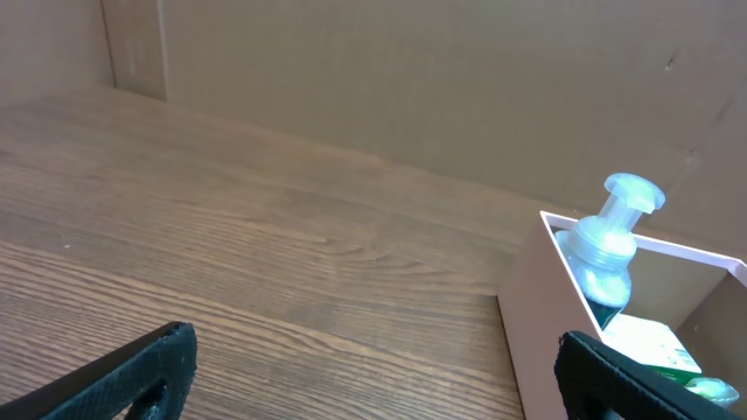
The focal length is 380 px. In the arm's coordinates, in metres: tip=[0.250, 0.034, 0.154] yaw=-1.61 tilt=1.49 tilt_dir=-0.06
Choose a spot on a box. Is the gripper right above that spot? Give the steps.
Box: pixel (689, 296)
Going straight down, the gripper lands: below the image
Offset right in the image ≈ 0.328 m
Offset up in the image ≈ 0.199 m
Image right, in the arm's axes = (cos(yaw), sin(yaw)) = (cos(-1.61), sin(-1.61)) = (-0.039, -0.999)
Image up, in the arm's axes = (-sin(yaw), cos(yaw)) = (0.999, -0.039)
Move = offset right * image right + offset up * image up = 0.328 * (-0.039, -0.999) + 0.199 * (0.999, -0.039) = (0.186, -0.335) m
New position = tip + move = (0.250, 0.034) + (0.186, -0.335) = (0.436, -0.301) m
Distance to move = sqrt(0.186^2 + (-0.335)^2) = 0.383 m
Lined up (within 0.02 m)? 0.383 >= 0.02, so no
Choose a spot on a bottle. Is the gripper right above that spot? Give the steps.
Bottle: pixel (598, 244)
Going straight down, the gripper lands: below the image
Offset right in the image ≈ 0.167 m
Offset up in the image ≈ 0.147 m
Image right, in the arm's axes = (cos(yaw), sin(yaw)) = (cos(-1.61), sin(-1.61)) = (-0.039, -0.999)
Image up, in the arm's axes = (-sin(yaw), cos(yaw)) = (0.999, -0.039)
Move = offset right * image right + offset up * image up = 0.167 * (-0.039, -0.999) + 0.147 * (0.999, -0.039) = (0.140, -0.173) m
New position = tip + move = (0.250, 0.034) + (0.140, -0.173) = (0.390, -0.139) m
Distance to move = sqrt(0.140^2 + (-0.173)^2) = 0.223 m
Lined up (within 0.02 m)? 0.223 >= 0.02, so no
